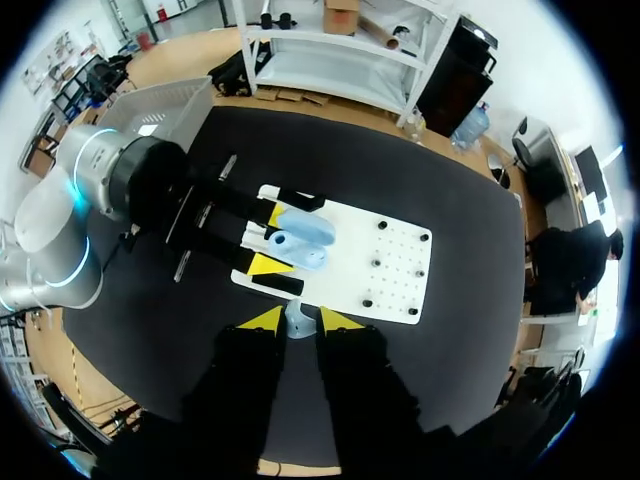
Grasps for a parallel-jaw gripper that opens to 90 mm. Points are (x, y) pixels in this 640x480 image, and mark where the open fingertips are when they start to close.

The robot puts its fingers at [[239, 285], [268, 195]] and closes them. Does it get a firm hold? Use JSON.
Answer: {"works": true}

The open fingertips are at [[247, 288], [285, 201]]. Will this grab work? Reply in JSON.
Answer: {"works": true}

